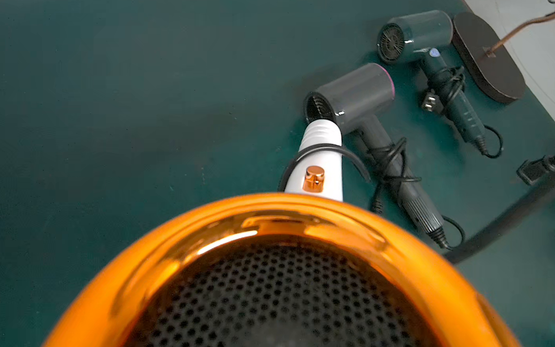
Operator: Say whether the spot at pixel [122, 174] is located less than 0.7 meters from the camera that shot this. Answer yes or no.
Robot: Yes
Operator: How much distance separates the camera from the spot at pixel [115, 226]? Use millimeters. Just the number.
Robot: 284
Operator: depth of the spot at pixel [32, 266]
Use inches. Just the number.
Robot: 10.1
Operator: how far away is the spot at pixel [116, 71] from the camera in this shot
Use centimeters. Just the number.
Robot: 34.5
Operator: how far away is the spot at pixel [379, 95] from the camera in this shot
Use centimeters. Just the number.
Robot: 35.3
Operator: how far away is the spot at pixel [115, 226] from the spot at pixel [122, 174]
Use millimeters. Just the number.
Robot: 55
